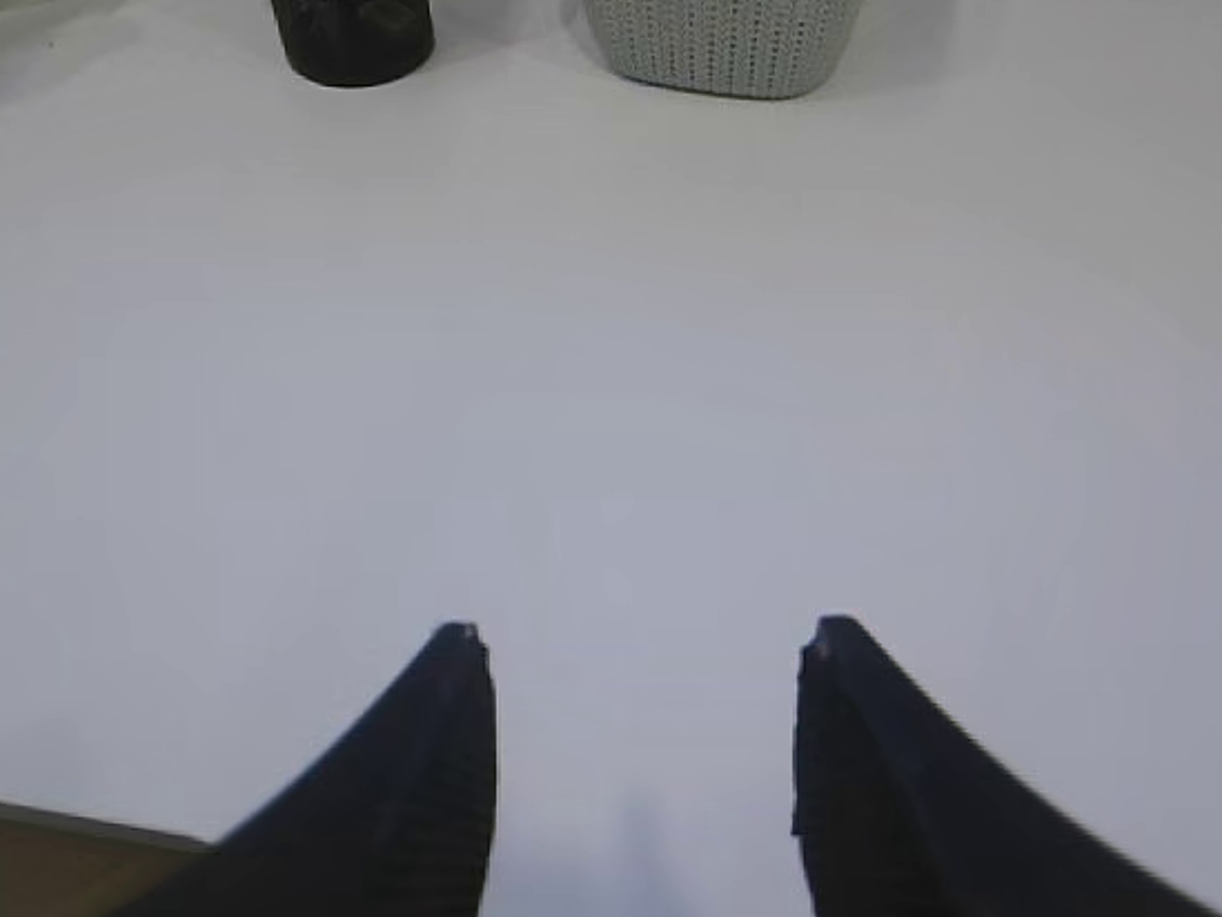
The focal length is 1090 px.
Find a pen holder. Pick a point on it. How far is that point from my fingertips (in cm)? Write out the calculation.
Where the fingertips would meet: pixel (642, 652), depth ≈ 12.1 cm
Pen holder: pixel (343, 1), depth ≈ 55.1 cm
Ahead = object depth - fingertip depth = 55.1 - 12.1 = 43.0 cm
Right of the fingertips ≈ -15.4 cm
Down from the fingertips ≈ -23.7 cm
Total distance = sqrt(ahead^2 + right^2 + down^2) = sqrt(43.0^2 + (-15.4)^2 + (-23.7)^2) = 51.5 cm
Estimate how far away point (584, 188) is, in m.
0.520
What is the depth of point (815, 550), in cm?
39.2
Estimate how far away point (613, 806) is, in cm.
33.5
